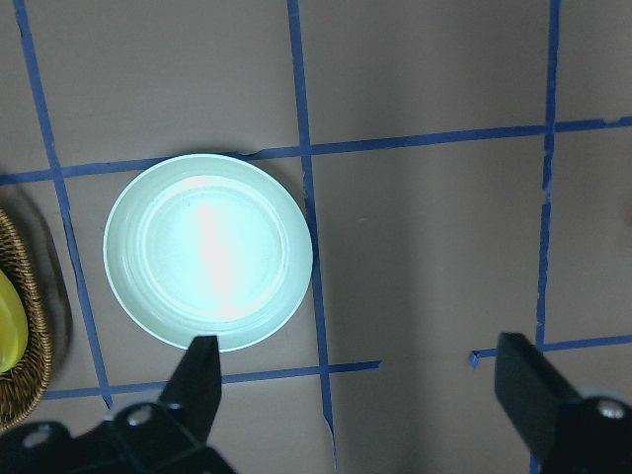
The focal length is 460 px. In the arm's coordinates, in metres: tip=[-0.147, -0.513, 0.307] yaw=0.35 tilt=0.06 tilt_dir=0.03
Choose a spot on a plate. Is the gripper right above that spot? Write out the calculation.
Plate: pixel (207, 244)
Where the gripper would land: (324, 205)
Gap right in the image ≈ -0.116 m
Gap up in the image ≈ -0.034 m
Image right, in the arm's axes = (cos(yaw), sin(yaw)) = (cos(0.35), sin(0.35)) = (0.939, 0.343)
Image up, in the arm's axes = (-sin(yaw), cos(yaw)) = (-0.343, 0.939)
Move = gap right * image right + gap up * image up = -0.116 * (0.939, 0.343) + (-0.034) * (-0.343, 0.939) = (-0.097, -0.072) m
Goal = tip + move = (-0.147, -0.513) + (-0.097, -0.072) = (-0.244, -0.585) m
Length of the move = sqrt((-0.097)^2 + (-0.072)^2) = 0.121 m
Lined up (within 0.02 m)? 0.121 >= 0.02, so no
